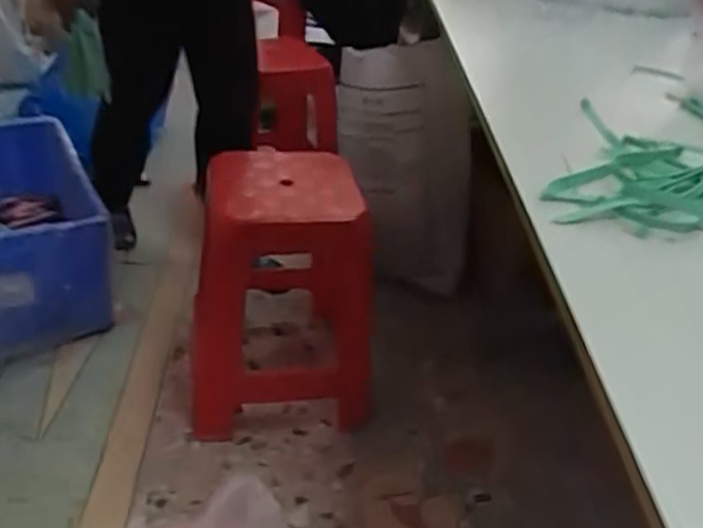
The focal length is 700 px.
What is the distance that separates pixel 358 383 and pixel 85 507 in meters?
0.551

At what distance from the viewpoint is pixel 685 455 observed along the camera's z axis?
697 mm

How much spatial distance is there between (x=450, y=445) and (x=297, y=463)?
31.5 cm

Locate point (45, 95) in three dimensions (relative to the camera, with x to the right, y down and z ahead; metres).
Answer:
(-0.846, -0.465, 1.922)

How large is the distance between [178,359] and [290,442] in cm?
33.4

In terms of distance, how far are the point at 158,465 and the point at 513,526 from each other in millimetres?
668

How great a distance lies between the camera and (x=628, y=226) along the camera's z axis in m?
0.622

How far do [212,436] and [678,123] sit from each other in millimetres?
984

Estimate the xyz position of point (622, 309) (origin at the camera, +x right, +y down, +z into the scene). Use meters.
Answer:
(0.255, 0.042, 0.656)

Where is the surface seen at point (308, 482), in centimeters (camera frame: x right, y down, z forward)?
(-7.9, 40.6, 129.0)

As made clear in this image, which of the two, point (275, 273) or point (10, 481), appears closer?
point (10, 481)

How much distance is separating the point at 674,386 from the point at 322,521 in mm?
735

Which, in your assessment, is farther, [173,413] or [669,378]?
[173,413]

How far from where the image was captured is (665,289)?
64.7cm

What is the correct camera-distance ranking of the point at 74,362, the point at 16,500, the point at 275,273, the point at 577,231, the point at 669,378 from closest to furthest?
the point at 577,231, the point at 669,378, the point at 16,500, the point at 74,362, the point at 275,273

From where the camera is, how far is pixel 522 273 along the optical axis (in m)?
1.708

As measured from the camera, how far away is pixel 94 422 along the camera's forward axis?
4.318ft

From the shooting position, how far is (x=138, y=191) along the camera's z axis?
6.815ft

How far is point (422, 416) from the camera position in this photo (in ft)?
4.731

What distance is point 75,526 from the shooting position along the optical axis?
3.824ft

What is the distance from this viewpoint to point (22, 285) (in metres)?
1.353

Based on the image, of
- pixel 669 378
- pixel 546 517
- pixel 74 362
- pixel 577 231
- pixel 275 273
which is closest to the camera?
pixel 577 231

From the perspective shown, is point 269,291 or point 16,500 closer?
point 16,500
